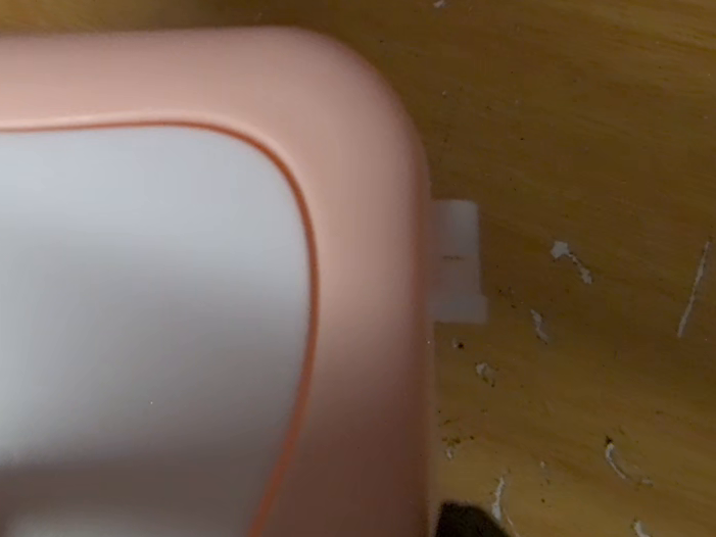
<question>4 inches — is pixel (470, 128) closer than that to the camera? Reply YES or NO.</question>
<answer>NO</answer>
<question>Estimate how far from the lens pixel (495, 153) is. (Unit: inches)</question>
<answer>10 inches</answer>
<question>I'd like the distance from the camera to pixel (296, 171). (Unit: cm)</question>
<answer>10 centimetres</answer>
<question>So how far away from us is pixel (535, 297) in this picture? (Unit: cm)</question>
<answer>26 centimetres</answer>
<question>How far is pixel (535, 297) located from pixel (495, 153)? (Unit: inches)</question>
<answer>2 inches</answer>
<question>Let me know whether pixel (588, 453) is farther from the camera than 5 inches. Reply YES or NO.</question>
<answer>YES</answer>
